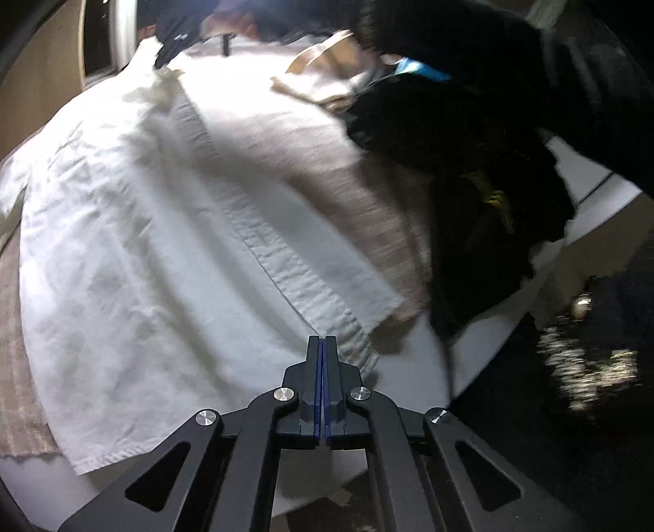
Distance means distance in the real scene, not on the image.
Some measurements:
distance from pixel [417, 427] to pixel [400, 389] is roughly 5 inches
The distance separating pixel [425, 283] and pixel [411, 208] is roughly 3 inches.
The camera sees pixel [367, 399] at a depth of 3 inches.
As for pixel [400, 173] and pixel [417, 427], the farther away is pixel [400, 173].
The distance between the lens and pixel [400, 389] is 7 inches.
